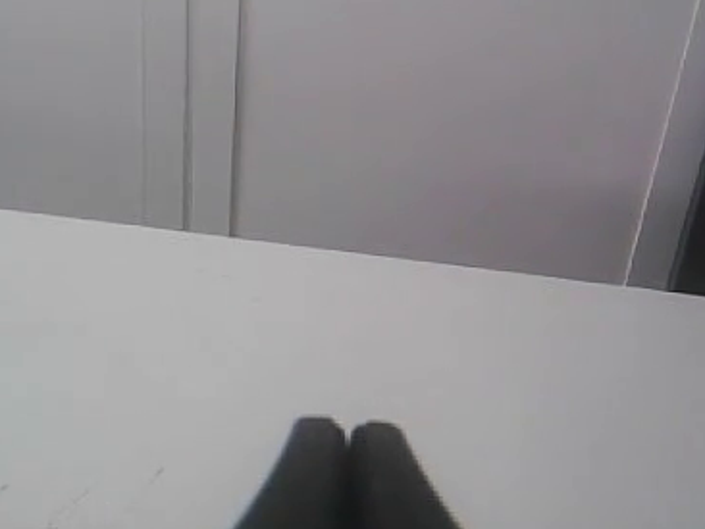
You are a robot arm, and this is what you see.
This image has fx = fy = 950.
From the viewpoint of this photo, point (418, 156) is 45.5 in away.
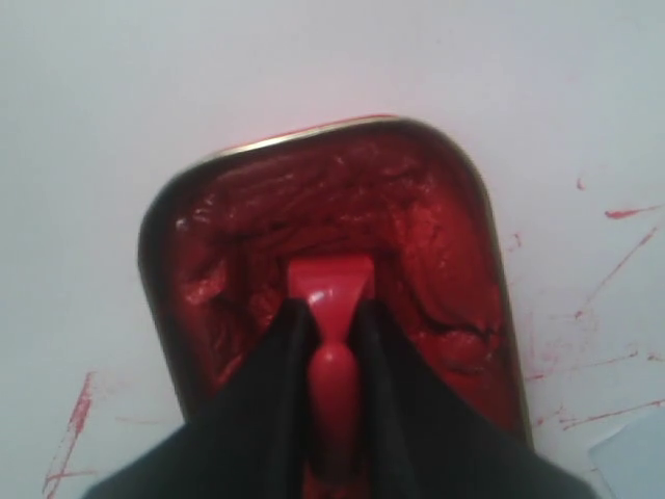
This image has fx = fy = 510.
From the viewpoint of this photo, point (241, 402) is 3.1 in away.
